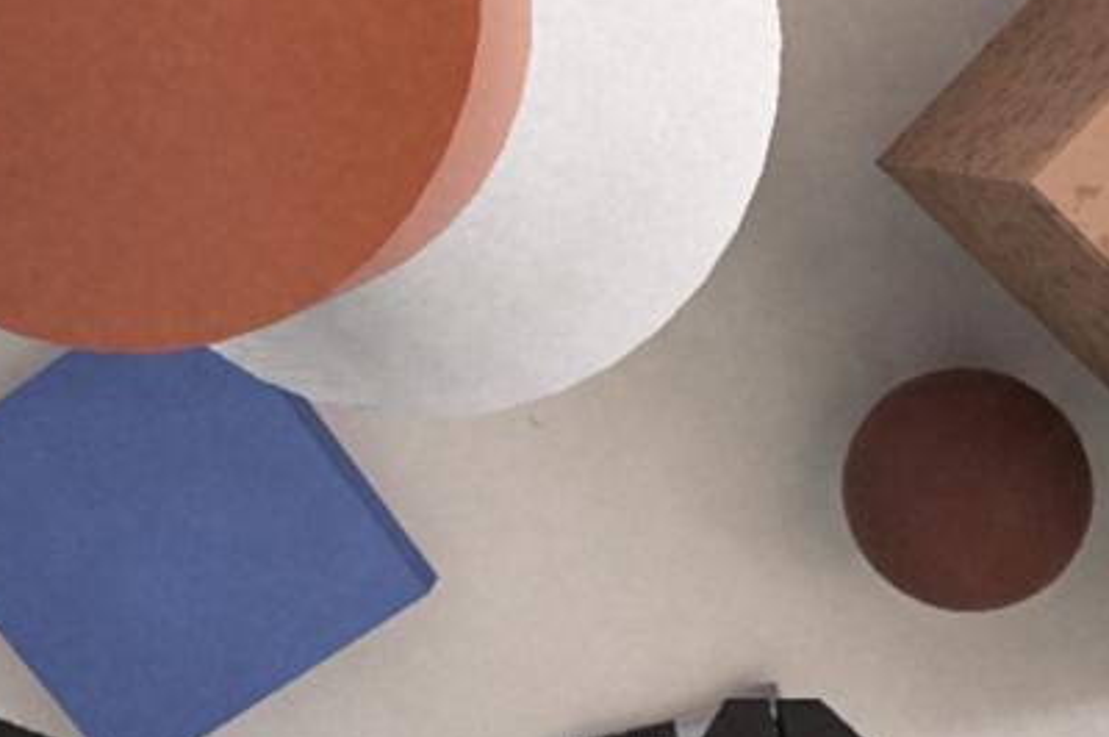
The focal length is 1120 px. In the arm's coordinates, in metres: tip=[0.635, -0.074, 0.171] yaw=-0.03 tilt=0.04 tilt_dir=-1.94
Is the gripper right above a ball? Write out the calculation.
Ball: pixel (966, 489)
Going straight down, the gripper lands at: (747, 511)
Gap right in the image ≈ 0.031 m
Gap up in the image ≈ 0.017 m
Image right, in the arm's axes = (cos(yaw), sin(yaw)) = (cos(-0.03), sin(-0.03)) = (1.000, -0.030)
Image up, in the arm's axes = (-sin(yaw), cos(yaw)) = (0.030, 1.000)
Move = gap right · image right + gap up · image up = 0.031 · (1.000, -0.030) + 0.017 · (0.030, 1.000) = (0.032, 0.016) m
Target = tip + move = (0.635, -0.074) + (0.032, 0.016) = (0.667, -0.058) m
Length of the move = √(0.032² + 0.016²) = 0.036 m
Lined up (within 0.02 m)? 0.036 ≥ 0.02, so no
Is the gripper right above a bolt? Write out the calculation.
Bolt: pixel (655, 735)
Going straight down, the gripper lands at: (747, 511)
Gap right in the image ≈ -0.017 m
Gap up in the image ≈ -0.042 m
Image right, in the arm's axes = (cos(yaw), sin(yaw)) = (cos(-0.03), sin(-0.03)) = (1.000, -0.030)
Image up, in the arm's axes = (-sin(yaw), cos(yaw)) = (0.030, 1.000)
Move = gap right · image right + gap up · image up = -0.017 · (1.000, -0.030) + (-0.042) · (0.030, 1.000) = (-0.018, -0.041) m
Target = tip + move = (0.635, -0.074) + (-0.018, -0.041) = (0.617, -0.115) m
Length of the move = √((-0.018)² + (-0.041)²) = 0.045 m
Lined up (within 0.02 m)? 0.045 ≥ 0.02, so no
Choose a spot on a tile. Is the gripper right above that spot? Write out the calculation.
Tile: pixel (170, 544)
Going straight down, the gripper lands at: (747, 511)
Gap right in the image ≈ -0.104 m
Gap up in the image ≈ -0.004 m
Image right, in the arm's axes = (cos(yaw), sin(yaw)) = (cos(-0.03), sin(-0.03)) = (1.000, -0.030)
Image up, in the arm's axes = (-sin(yaw), cos(yaw)) = (0.030, 1.000)
Move = gap right · image right + gap up · image up = -0.104 · (1.000, -0.030) + (-0.004) · (0.030, 1.000) = (-0.104, -0.001) m
Target = tip + move = (0.635, -0.074) + (-0.104, -0.001) = (0.531, -0.075) m
Length of the move = √((-0.104)² + (-0.001)²) = 0.104 m
Lined up (within 0.02 m)? 0.104 ≥ 0.02, so no
